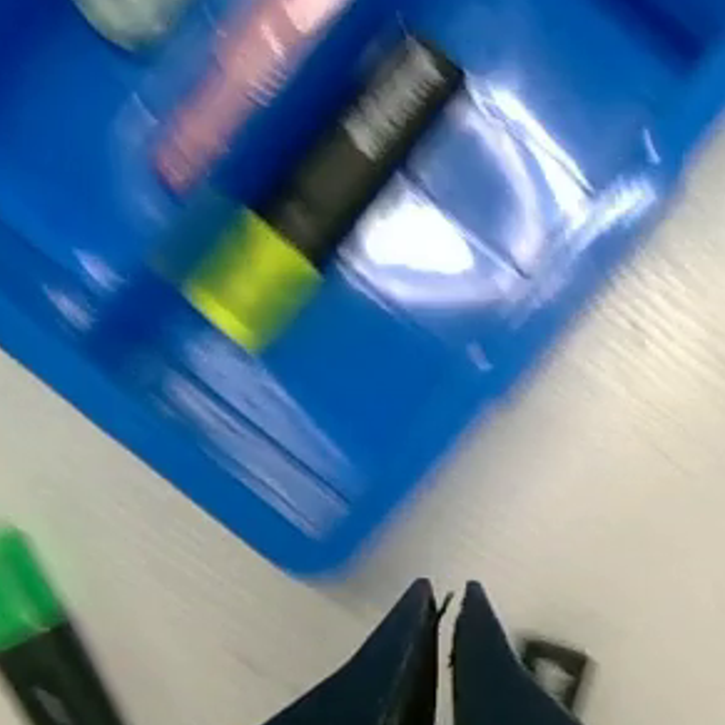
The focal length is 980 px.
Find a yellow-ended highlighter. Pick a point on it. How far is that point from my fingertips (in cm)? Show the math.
Where the fingertips would meet: pixel (445, 602), depth ~ 14.9 cm
Yellow-ended highlighter: pixel (255, 280), depth ~ 28.6 cm
Forward = object depth - fingertip depth = 28.6 - 14.9 = 13.7 cm
Right of the fingertips ~ -6.2 cm
Down from the fingertips ~ -7.9 cm
Straight-line distance = sqrt(forward**2 + right**2 + down**2) = sqrt(13.7**2 + (-6.2)**2 + (-7.9)**2) = 17.0 cm
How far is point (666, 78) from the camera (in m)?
0.297
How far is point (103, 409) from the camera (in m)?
0.226
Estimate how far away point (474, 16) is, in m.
0.295
